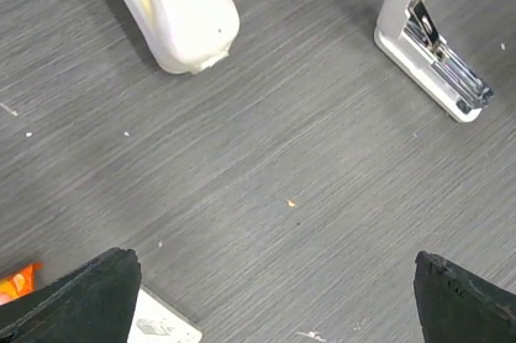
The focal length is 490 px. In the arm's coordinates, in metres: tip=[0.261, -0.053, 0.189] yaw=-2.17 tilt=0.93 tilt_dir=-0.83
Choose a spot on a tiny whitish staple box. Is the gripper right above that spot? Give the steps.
Tiny whitish staple box: at (163, 336)
Spot straight below the gripper: (197, 235)
Error right in the image ~ -0.024 m
Error up in the image ~ -0.061 m
Image right, in the arm's axes = (cos(yaw), sin(yaw)) = (cos(-2.17), sin(-2.17)) = (-0.564, -0.826)
Image up, in the arm's axes = (-sin(yaw), cos(yaw)) = (0.826, -0.564)
Move = error right * image right + error up * image up = -0.024 * (-0.564, -0.826) + (-0.061) * (0.826, -0.564) = (-0.037, 0.054) m
Goal = tip + move = (0.261, -0.053) + (-0.037, 0.054) = (0.224, 0.001) m
Length of the move = sqrt((-0.037)**2 + 0.054**2) = 0.065 m
Lined up (within 0.02 m)? 0.065 >= 0.02, so no
